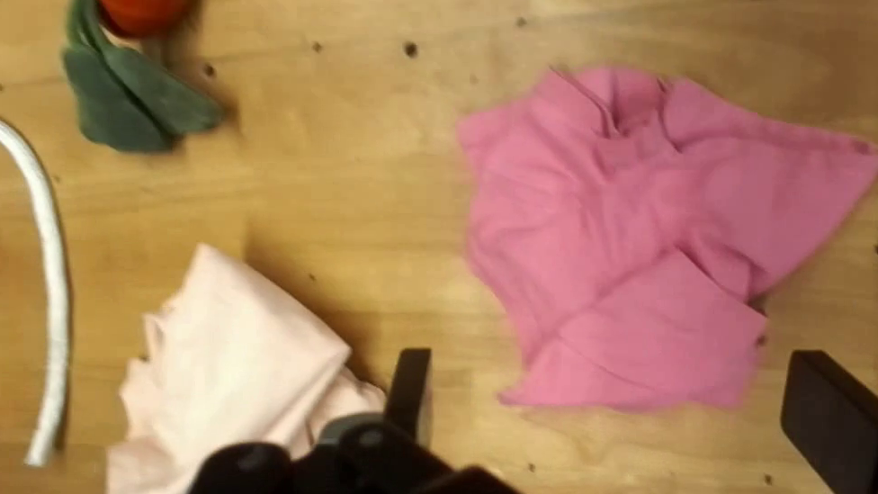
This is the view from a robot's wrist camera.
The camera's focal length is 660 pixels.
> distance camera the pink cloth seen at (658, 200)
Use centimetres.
Somewhere near 38.8 centimetres.
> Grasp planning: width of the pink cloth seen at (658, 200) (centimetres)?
Somewhere near 22.3 centimetres.
